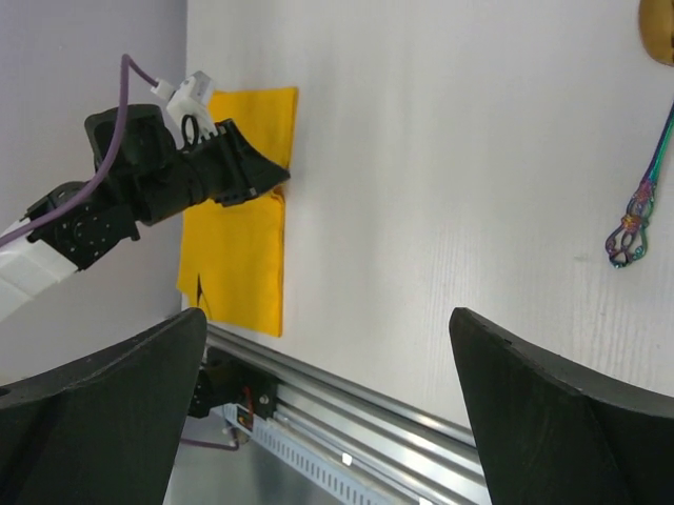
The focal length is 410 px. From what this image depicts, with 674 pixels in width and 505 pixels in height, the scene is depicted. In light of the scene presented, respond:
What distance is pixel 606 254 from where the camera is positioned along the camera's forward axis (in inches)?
12.25

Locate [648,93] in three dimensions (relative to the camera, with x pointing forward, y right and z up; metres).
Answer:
(0.291, 0.222, 0.116)

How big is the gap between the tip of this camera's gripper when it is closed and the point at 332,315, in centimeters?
37.9

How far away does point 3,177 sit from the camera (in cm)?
68.0

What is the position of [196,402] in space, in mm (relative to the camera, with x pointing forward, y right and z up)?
(604, -207, -215)

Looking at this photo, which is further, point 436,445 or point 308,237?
point 308,237

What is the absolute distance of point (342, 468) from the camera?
51.5cm

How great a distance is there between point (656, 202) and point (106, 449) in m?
0.351

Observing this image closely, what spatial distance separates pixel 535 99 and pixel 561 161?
5.9 cm

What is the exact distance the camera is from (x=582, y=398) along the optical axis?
0.072 metres

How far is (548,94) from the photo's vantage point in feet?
1.106

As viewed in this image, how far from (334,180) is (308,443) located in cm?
35.5

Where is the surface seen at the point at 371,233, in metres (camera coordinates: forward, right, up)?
(0.474, 0.039, 0.026)

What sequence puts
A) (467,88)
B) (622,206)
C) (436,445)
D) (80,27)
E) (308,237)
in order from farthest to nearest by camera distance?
(80,27)
(308,237)
(436,445)
(467,88)
(622,206)

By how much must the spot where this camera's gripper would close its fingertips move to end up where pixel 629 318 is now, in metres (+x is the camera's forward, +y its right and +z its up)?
(0.152, 0.219, -0.026)

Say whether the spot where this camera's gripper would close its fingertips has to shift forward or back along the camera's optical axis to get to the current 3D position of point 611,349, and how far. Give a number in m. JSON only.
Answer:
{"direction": "forward", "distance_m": 0.160}

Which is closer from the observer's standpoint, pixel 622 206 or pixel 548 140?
pixel 622 206

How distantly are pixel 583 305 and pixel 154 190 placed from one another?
41.9 cm

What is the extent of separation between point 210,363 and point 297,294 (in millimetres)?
262

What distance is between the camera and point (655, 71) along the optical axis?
0.288 m

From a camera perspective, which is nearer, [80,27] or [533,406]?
[533,406]

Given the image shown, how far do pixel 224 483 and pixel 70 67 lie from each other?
0.790 metres

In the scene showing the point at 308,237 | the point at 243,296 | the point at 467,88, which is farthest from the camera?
the point at 243,296

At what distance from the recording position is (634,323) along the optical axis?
0.980 ft

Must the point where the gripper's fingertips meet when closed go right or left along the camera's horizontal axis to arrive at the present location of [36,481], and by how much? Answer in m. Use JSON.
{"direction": "left", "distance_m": 0.044}

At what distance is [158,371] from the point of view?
0.353 ft

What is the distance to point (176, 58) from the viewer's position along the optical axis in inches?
33.71
